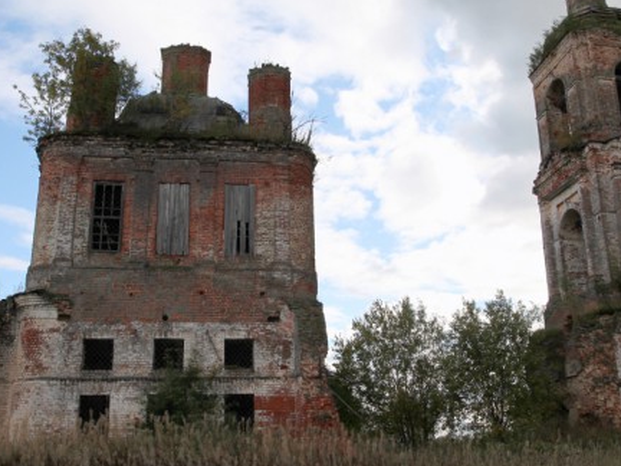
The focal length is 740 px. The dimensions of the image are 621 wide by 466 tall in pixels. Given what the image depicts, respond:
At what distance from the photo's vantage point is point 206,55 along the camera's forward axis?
2499 centimetres

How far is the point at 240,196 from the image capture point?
20.1 metres

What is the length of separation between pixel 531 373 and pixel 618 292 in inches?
136

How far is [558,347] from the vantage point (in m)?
22.8

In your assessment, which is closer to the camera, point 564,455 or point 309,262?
point 564,455

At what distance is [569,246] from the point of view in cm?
2458

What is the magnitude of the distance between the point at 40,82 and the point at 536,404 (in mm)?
16354

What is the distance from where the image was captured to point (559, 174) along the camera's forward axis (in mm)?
24510

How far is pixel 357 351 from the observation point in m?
22.0

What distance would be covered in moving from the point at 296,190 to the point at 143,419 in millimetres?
7156

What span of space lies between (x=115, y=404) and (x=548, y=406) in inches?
452

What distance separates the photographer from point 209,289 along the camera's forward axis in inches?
751

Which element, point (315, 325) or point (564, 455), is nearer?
point (564, 455)

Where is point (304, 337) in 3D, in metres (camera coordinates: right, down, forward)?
(-0.17, 2.59, 18.58)

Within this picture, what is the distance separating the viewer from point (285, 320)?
18.9m

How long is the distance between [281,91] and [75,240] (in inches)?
285

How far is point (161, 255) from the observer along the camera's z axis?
63.8 ft

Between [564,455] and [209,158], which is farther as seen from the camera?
[209,158]

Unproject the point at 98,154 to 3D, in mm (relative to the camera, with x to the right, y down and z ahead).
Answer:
(-5793, -2142, 20140)

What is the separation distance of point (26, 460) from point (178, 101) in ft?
48.1

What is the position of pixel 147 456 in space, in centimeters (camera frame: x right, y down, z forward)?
(-194, 265, 885)
